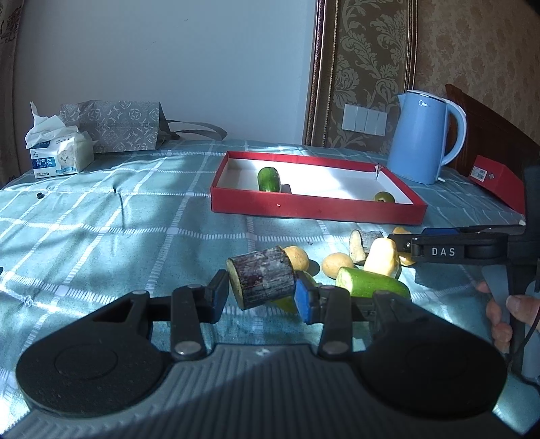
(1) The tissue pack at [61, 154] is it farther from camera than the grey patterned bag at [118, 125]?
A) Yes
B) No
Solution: B
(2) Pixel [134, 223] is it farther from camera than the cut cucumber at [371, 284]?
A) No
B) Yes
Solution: B
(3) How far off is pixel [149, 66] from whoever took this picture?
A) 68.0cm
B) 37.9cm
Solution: A
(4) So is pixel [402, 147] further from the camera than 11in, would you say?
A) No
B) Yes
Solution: B
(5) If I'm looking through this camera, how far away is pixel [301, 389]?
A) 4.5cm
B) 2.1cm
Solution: A
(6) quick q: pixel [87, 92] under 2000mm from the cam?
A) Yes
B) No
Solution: A
